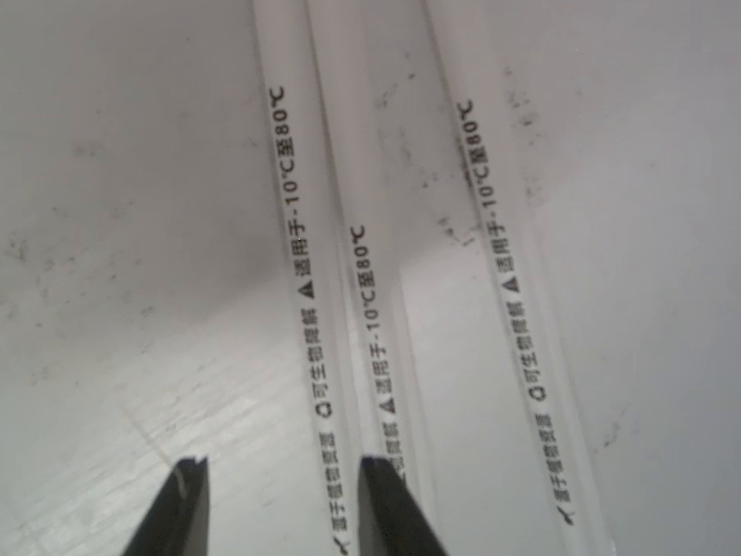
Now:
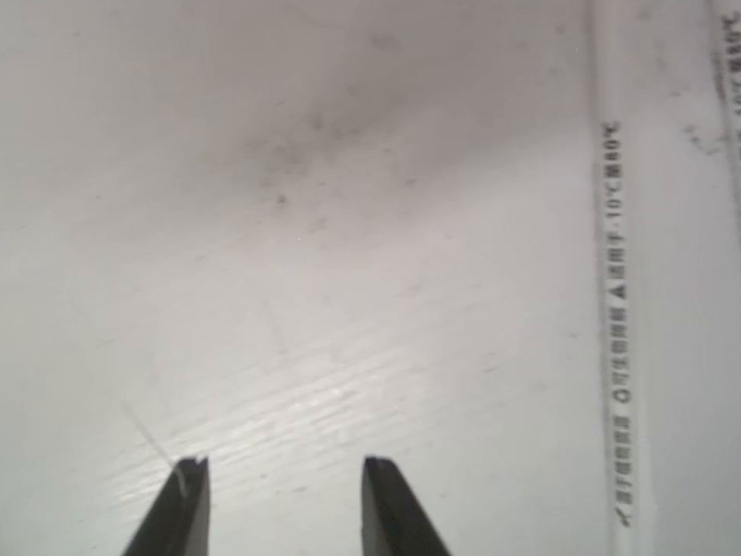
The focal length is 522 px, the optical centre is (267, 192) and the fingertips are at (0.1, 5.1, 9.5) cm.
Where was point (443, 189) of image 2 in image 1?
[185, 317]
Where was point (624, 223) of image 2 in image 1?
[383, 334]
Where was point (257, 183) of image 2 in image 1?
out of view
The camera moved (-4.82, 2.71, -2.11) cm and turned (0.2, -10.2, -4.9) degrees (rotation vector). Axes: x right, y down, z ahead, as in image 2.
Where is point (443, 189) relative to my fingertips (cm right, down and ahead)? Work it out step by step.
Match in image 1: (185, 317)
Lens distortion: small
Without the rotation = (185, 317) rotated by (-0.2, 10.2, 4.9) degrees = (268, 314)
Shift in x = 268 - 443 = -175 px
Pixels from centre = 268 - 267 = 1 px
Depth = (focal length * move right - pixels from centre * move ahead) / shift = (522 * (-4.82) - 1 * (-2.11)) / (-175) = (-2516.04 - (-2.11)) / (-175) = -2513.93 / (-175) = 14.4 cm
Right of the camera = (x - centre x) * depth / focal length = (443 - 267) * 14.4 / 522 = 4.9 cm
Down from the camera = (y - centre y) * depth / focal length = (189 - 192) * 14.4 / 522 = -0.1 cm
Offset = (right, down, depth) - fingertips = (4.9, -0.1, 14.4) - (0.1, 5.1, 9.5) = (4.8, -5.2, 4.9) cm
Is that point where the fingertips would close? no
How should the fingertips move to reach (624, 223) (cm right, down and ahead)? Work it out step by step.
Match in image 1: (383, 334)
Lens distortion: small
Without the rotation = (383, 334) rotated by (-0.2, 10.2, 4.9) degrees = (472, 358)
Shift in x = 472 - 624 = -152 px
Pixels from centre = 472 - 267 = 205 px
Depth = (focal length * move right - pixels from centre * move ahead) / shift = (522 * (-4.82) - 205 * (-2.11)) / (-152) = (-2516.04 - (-432.55)) / (-152) = -2083.49 / (-152) = 13.7 cm
Right of the camera = (x - centre x) * depth / focal length = (624 - 267) * 13.7 / 522 = 9.4 cm
Down from the camera = (y - centre y) * depth / focal length = (223 - 192) * 13.7 / 522 = 0.8 cm
Offset = (right, down, depth) - fingertips = (9.4, 0.8, 13.7) - (0.1, 5.1, 9.5) = (9.3, -4.3, 4.2) cm
Is that point where the fingertips would close? no
